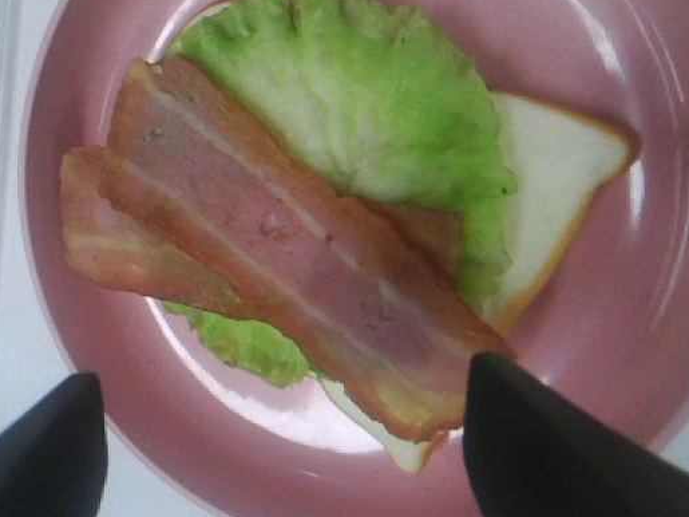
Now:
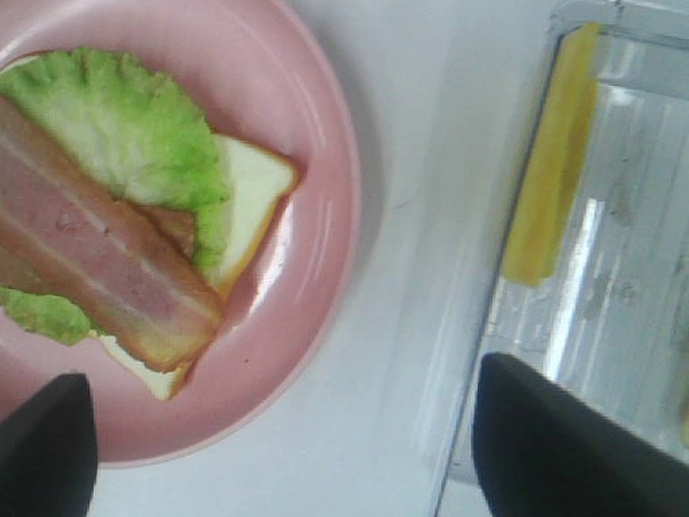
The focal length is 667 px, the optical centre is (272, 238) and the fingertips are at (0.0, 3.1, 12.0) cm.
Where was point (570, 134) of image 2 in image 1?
out of view
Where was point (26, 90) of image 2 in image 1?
[217, 49]
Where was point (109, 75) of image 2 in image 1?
[328, 18]
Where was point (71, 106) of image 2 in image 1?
[277, 66]
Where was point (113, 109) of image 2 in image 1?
[334, 66]
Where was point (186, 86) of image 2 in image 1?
[441, 23]
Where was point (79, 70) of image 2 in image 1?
[287, 14]
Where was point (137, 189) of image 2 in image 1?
[370, 179]
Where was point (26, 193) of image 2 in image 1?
[220, 187]
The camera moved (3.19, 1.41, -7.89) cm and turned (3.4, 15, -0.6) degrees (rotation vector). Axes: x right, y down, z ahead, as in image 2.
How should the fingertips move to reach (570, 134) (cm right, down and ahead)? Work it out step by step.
Same point in image 1: out of view, so can't triangulate
Estimated depth: about 21.5 cm
Right of the camera = (x - centre x) * depth / focal length = (570 - 272) * 21.5 / 667 = 9.6 cm
Down from the camera = (y - centre y) * depth / focal length = (134 - 238) * 21.5 / 667 = -3.4 cm
From the fingertips = (right, down, depth) - fingertips = (9.6, -3.4, 21.5) - (0.0, 3.1, 12.0) = (9.6, -6.5, 9.5) cm
Would the fingertips close on that exact spot? no
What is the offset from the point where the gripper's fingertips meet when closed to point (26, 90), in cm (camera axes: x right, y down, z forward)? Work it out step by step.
Same point in image 1: (217, 49)
Lens distortion: small, but there's too little parallax to triangulate reliably
Estimated depth: about 26.6 cm
Right of the camera: about -9.7 cm
Down from the camera: about -5.8 cm
From the fingertips = (right, down, depth) - fingertips = (-9.7, -5.8, 26.6) - (0.0, 3.1, 12.0) = (-9.7, -8.9, 14.6) cm
Would the fingertips close on that exact spot? no
